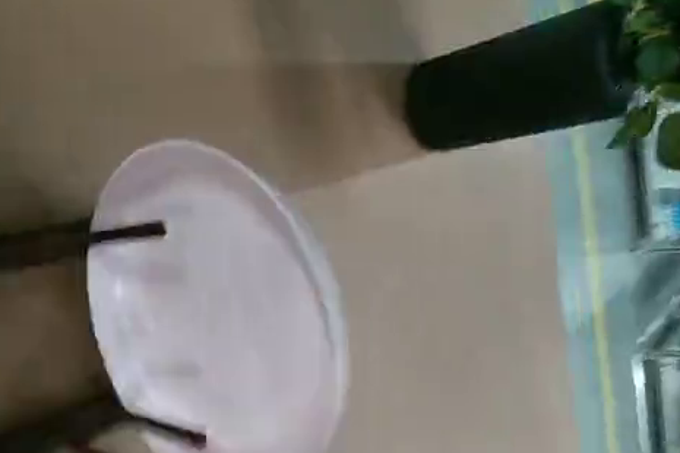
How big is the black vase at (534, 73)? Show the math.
Real span ≈ 18.9 cm
Edge pixels: (405, 101), (614, 57)
Span in the image = √((614 − 405)² + (101 − 57)²) = 214 px
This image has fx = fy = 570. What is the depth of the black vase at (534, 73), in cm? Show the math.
Depth = focal length × real span / span in the image = 570 × 18.9 / 214 = 50.3 cm
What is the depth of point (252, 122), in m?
0.44
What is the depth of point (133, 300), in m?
0.32
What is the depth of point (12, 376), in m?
0.32
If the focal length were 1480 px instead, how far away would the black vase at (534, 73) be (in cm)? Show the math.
Depth = focal length × real span / span in the image = 1480 × 18.9 / 214 = 130.7 cm
